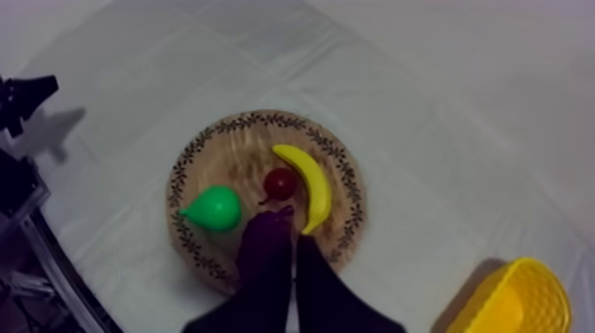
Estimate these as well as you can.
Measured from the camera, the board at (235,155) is 50.7 centimeters away.
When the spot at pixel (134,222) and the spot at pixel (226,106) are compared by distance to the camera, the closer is the spot at pixel (134,222).
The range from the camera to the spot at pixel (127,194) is 50.0 centimeters.
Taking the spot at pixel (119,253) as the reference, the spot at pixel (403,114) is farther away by 11.2 centimeters.
